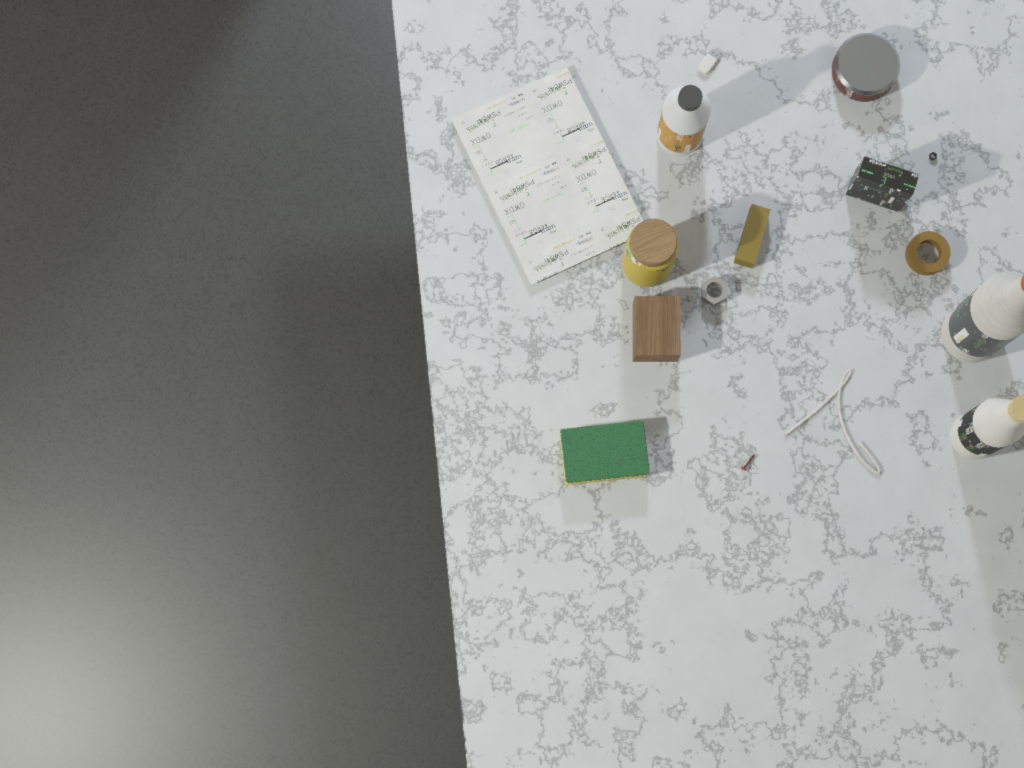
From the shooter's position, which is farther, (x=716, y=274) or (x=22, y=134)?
(x=22, y=134)

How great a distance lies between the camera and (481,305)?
2.320 metres

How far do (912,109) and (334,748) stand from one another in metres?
1.359

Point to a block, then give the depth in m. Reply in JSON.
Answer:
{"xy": [656, 328], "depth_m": 2.265}

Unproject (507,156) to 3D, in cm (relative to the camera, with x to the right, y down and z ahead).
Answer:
(-0.6, -29.5, 234.4)

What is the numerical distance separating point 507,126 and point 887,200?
49.8cm

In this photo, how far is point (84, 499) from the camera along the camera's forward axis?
297.4 cm

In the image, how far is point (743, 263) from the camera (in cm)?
231.6

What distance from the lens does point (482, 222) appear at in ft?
7.672

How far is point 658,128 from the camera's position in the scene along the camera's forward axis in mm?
2328

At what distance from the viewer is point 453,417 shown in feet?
7.530

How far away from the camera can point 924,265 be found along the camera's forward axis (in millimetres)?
2309

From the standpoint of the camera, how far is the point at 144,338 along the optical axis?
3020 millimetres

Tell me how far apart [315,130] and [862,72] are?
42.77 inches

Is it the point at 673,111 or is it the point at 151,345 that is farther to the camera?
the point at 151,345

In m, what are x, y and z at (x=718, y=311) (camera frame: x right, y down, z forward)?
(0.265, -0.093, 2.318)

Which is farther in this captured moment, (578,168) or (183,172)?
(183,172)

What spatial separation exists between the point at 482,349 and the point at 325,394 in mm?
748
